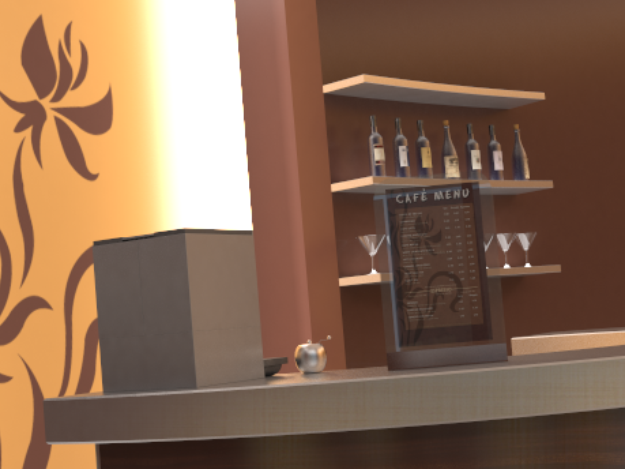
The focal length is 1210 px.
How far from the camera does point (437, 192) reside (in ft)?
8.57

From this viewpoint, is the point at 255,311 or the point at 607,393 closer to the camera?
the point at 607,393

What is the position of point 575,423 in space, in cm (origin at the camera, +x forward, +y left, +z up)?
(239, -52, -38)

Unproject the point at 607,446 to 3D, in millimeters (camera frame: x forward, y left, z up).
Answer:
(2394, -590, -423)

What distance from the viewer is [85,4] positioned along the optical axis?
5.37 m

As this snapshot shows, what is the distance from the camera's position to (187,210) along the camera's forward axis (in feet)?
18.8

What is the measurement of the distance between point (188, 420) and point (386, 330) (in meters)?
0.47

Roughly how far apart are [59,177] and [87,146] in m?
0.23

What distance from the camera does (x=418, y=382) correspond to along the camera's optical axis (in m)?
2.33

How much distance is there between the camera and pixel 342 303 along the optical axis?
536 centimetres

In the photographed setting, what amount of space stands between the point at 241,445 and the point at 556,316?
410 centimetres

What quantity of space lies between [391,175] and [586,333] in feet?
5.08

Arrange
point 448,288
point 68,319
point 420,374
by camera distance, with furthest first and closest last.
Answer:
point 68,319
point 448,288
point 420,374

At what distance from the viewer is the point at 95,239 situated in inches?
207

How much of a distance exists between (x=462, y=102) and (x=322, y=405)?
3807 mm

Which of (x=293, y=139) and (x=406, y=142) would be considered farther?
(x=293, y=139)

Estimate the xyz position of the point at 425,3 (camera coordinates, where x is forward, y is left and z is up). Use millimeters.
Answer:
(5972, -558, 1137)

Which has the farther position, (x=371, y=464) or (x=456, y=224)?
(x=456, y=224)

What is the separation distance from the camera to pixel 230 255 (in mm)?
2704

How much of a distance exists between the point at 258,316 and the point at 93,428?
458 mm

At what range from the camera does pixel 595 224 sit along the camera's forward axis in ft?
21.4

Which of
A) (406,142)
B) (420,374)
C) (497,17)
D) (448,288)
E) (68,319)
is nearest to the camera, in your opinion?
(420,374)

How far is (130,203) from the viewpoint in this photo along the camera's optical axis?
545 cm
